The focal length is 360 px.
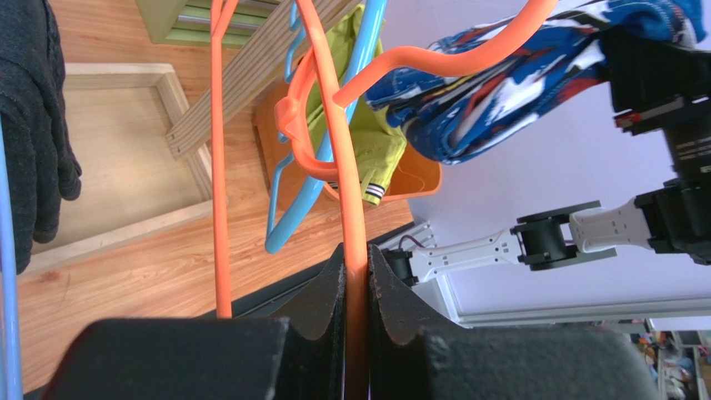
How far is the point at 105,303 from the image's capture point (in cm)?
46.1

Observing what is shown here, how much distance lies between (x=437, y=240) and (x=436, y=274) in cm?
34.9

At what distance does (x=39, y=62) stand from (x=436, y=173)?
73.3 centimetres

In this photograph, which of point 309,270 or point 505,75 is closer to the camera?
point 505,75

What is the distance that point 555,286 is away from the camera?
83.6cm

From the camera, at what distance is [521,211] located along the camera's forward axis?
0.846 m

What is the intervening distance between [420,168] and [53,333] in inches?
28.00

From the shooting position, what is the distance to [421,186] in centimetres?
83.5

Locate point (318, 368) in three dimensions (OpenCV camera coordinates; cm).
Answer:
(-0.7, 2.8, 6.2)

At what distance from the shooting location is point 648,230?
397 millimetres

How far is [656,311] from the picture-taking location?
716 millimetres

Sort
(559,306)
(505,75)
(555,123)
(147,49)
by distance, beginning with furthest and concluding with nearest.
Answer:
(559,306), (555,123), (147,49), (505,75)

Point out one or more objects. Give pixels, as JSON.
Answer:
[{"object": "orange hanger", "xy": [349, 200]}]

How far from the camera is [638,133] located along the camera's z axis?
310mm

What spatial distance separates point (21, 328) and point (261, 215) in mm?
348

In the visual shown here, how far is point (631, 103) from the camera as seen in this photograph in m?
0.306

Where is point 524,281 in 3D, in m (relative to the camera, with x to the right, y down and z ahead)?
(0.401, 0.192, 0.880)

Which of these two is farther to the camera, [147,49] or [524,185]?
[524,185]
